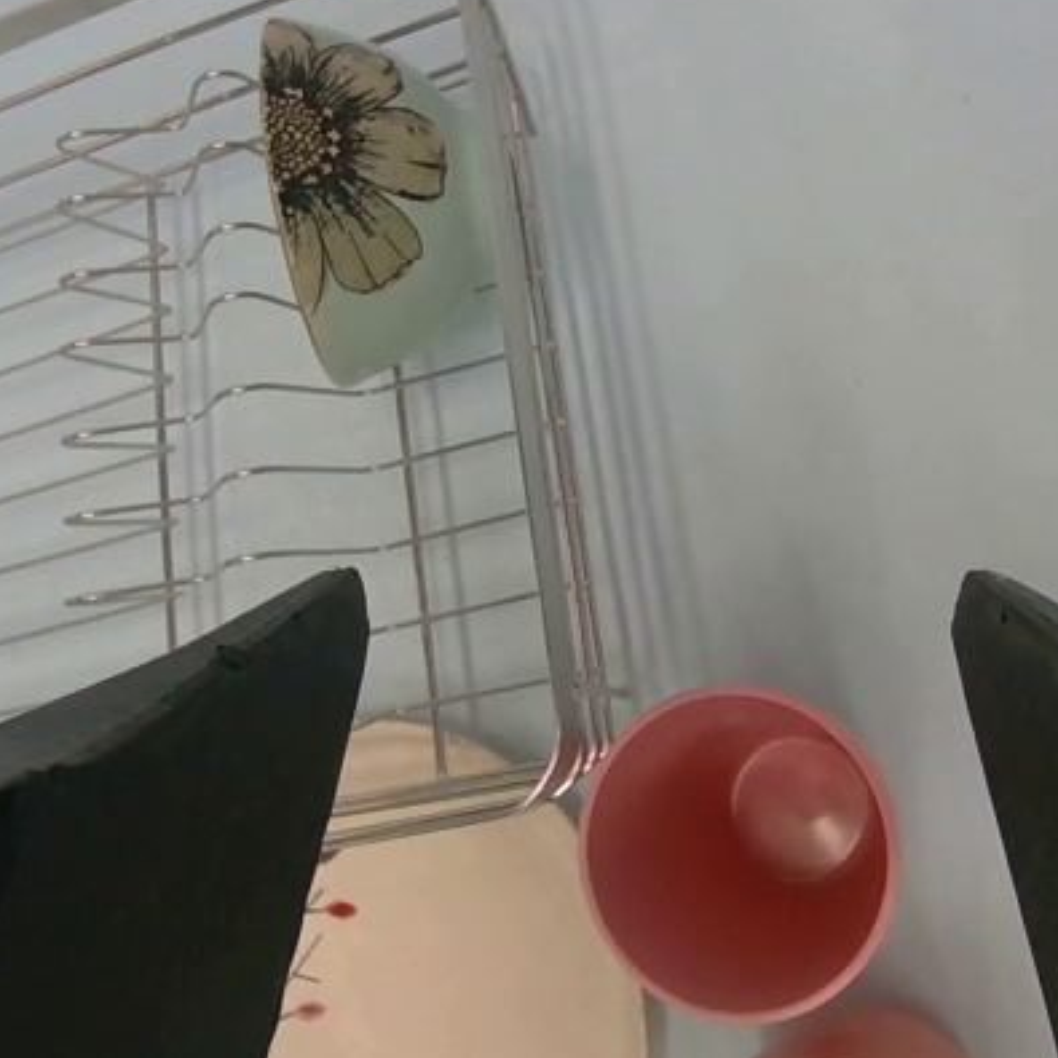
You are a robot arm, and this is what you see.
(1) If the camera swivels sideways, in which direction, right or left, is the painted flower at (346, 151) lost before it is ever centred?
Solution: Right.
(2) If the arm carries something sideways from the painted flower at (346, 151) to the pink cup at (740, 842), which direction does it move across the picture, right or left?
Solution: Right.
